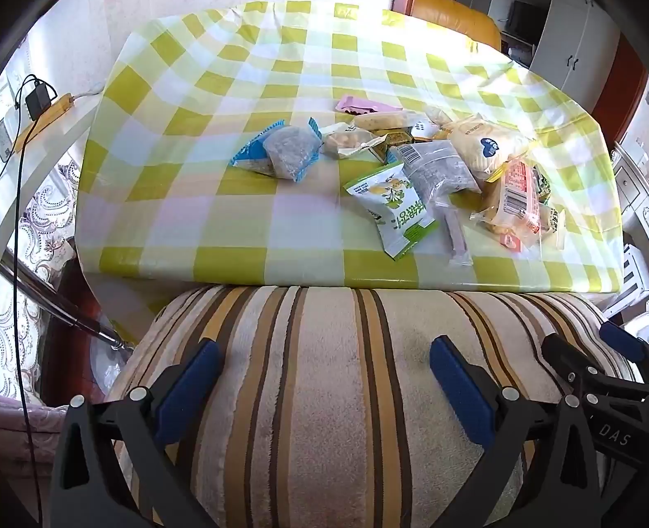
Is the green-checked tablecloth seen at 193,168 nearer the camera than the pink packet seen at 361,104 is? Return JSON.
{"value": true}
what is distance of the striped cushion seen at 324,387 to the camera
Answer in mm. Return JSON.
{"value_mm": 97}
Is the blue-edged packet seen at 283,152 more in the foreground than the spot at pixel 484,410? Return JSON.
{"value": false}
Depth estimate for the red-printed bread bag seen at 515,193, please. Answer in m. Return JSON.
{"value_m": 0.179}
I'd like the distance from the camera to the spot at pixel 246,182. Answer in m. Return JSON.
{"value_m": 0.222}
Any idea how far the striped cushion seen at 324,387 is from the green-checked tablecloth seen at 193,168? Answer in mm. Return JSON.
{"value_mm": 248}
